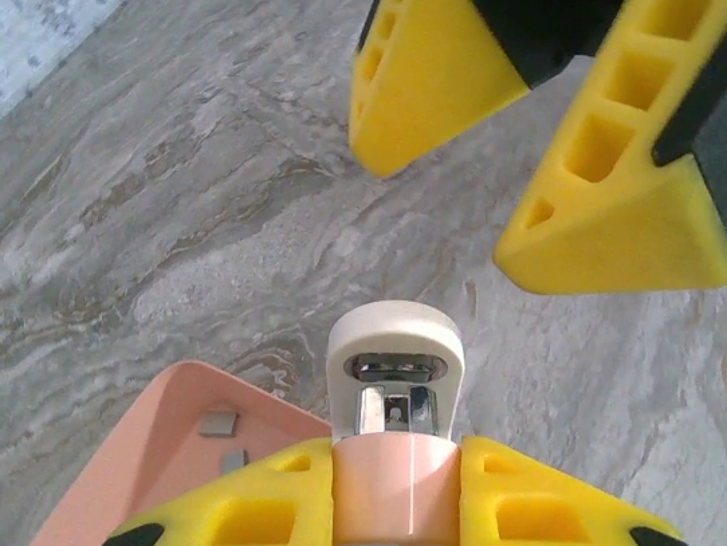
1. How far would I have to move to get from the spot at 97,387 to the pink mini stapler at pixel 395,483 in a straight line, in mm?
306
2. Tell me the distance from the viewpoint to the pink mini stapler at pixel 395,483. Measure in mm.
76
3. How far into the scene is the spot at 340,167, counting from the camera, in mm?
389
4. which one closer to camera, the spot at 43,70 or the spot at 639,217?
spot at 639,217
5. checking depth order, the spot at 97,387 or the spot at 238,391 nearer the camera?
spot at 238,391
6. Tell me if the spot at 537,138 is farther away than the spot at 656,490.
Yes.
